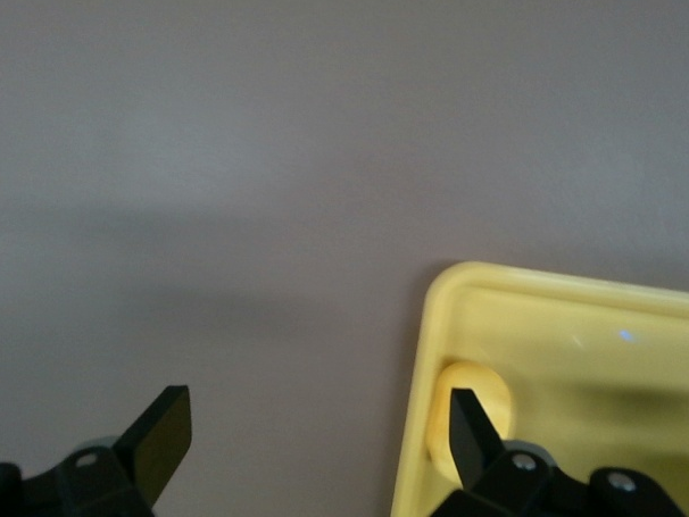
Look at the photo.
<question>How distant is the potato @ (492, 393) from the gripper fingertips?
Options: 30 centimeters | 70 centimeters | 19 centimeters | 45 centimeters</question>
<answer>19 centimeters</answer>
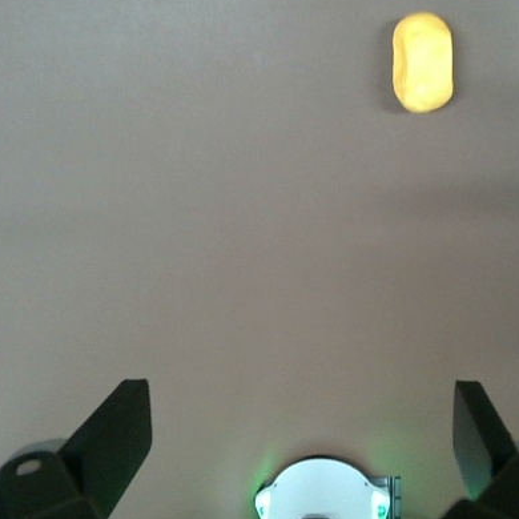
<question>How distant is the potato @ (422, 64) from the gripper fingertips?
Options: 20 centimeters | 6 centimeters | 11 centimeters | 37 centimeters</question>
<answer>37 centimeters</answer>
